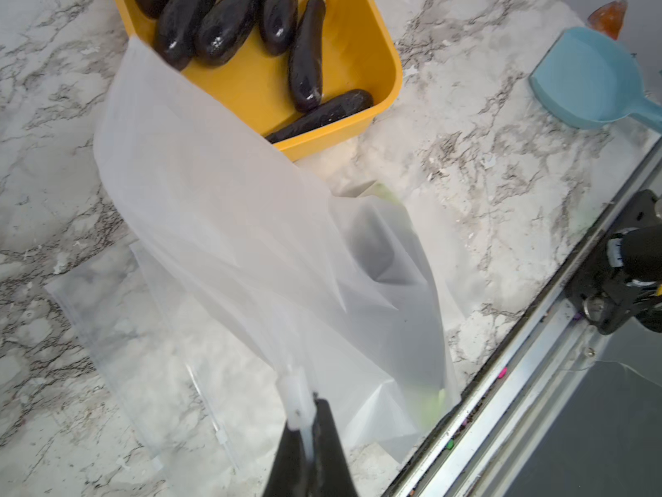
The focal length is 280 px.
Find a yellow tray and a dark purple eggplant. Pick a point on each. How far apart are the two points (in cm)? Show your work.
Yellow tray: at (358, 50), depth ≈ 34.8 cm
Dark purple eggplant: at (281, 19), depth ≈ 32.7 cm
Offset in the image plane ≈ 9.7 cm
Depth offset = 34.8 - 32.7 = 2.1 cm
Distance = √(offset in the image plane² + depth offset²) = √(9.7² + 2.1²) = 9.9 cm
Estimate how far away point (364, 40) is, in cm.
33.1
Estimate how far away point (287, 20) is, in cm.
32.9
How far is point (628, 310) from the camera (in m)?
0.33
